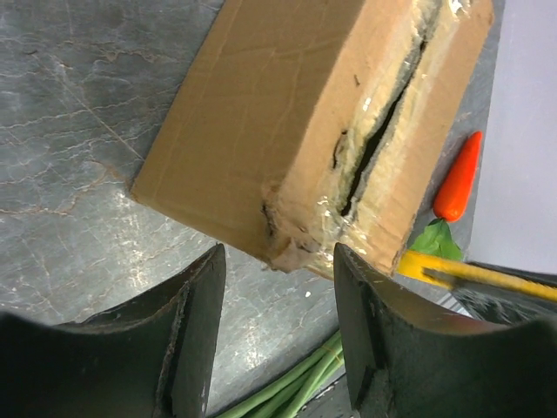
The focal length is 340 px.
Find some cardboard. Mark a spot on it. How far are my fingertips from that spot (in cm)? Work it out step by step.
Where the fingertips would meet: pixel (278, 254), depth ≈ 14.9 cm
Cardboard: pixel (300, 139), depth ≈ 14.2 cm
Forward = object depth − fingertip depth = 14.2 − 14.9 = -0.7 cm
Right of the fingertips ≈ 0.9 cm
Down from the fingertips ≈ -4.8 cm
Distance = √(forward² + right² + down²) = √((-0.7)² + 0.9² + (-4.8)²) = 4.9 cm
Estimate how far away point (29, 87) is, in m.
0.181
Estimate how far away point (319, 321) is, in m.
0.399
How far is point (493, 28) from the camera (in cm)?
55.1
